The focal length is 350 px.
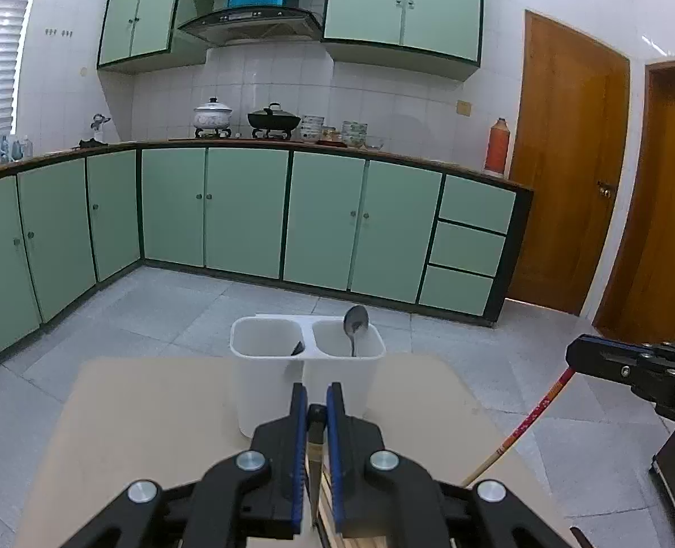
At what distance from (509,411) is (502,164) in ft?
4.388

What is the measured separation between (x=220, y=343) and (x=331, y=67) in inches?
69.25

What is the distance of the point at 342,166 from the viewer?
1612 mm

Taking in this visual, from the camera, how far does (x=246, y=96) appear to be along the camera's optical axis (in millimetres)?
2052

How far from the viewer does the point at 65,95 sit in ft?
4.775

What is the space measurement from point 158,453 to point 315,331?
0.730ft

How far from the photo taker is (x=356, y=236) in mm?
1726

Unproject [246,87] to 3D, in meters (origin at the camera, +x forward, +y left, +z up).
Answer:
(2.030, 0.575, 1.262)

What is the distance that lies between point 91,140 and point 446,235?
1.942m

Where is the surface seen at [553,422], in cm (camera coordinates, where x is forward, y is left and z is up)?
(110.6, -88.3, -56.4)

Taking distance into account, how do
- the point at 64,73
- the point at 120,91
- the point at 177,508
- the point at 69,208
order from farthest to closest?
1. the point at 120,91
2. the point at 64,73
3. the point at 69,208
4. the point at 177,508

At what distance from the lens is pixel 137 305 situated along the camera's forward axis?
152.4cm

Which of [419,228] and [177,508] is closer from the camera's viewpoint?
[177,508]

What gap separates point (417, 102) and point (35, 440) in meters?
2.462

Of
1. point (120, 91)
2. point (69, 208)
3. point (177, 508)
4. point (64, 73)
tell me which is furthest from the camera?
point (120, 91)

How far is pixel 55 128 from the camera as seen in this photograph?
4.770ft

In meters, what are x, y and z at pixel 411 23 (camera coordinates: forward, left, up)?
(1.377, -0.386, 1.259)

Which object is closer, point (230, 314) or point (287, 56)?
point (230, 314)

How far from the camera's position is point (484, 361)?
1.478 metres

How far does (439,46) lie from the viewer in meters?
1.401

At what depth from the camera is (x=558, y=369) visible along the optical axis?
1481 millimetres

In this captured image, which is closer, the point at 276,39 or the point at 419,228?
the point at 419,228

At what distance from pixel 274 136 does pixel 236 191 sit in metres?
0.433
